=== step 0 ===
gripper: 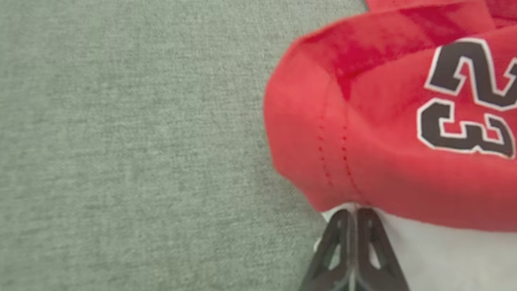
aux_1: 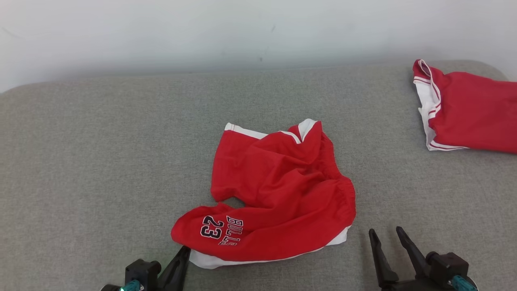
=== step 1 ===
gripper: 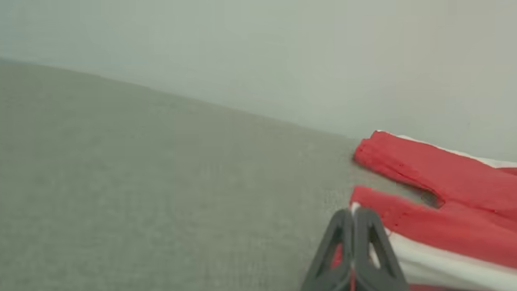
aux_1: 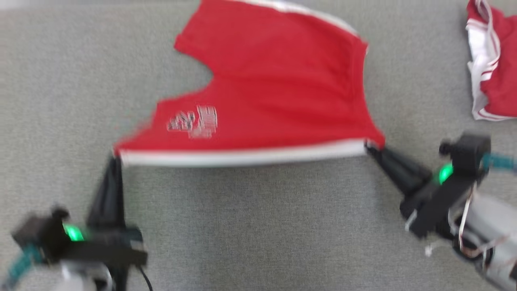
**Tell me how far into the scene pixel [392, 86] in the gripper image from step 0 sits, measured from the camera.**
Approximately 0.108 metres

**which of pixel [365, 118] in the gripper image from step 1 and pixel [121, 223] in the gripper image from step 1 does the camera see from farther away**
Pixel [365, 118] in the gripper image from step 1

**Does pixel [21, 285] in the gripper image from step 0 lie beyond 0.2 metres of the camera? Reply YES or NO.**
NO

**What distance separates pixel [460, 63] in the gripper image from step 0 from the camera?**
Approximately 0.107 metres

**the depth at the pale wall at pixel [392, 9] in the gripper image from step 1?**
Approximately 0.489 metres

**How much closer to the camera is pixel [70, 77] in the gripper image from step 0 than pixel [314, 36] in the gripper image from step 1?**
0.367 metres

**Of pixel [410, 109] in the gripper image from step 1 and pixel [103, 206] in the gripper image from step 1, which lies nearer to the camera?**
Pixel [103, 206] in the gripper image from step 1

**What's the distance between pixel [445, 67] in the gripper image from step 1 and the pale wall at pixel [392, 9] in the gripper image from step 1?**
Approximately 0.109 metres

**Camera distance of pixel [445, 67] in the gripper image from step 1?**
Approximately 0.506 metres

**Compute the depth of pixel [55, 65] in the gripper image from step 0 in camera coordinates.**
Approximately 0.155 metres

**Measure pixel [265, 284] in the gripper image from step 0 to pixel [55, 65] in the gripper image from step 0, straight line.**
Approximately 0.111 metres

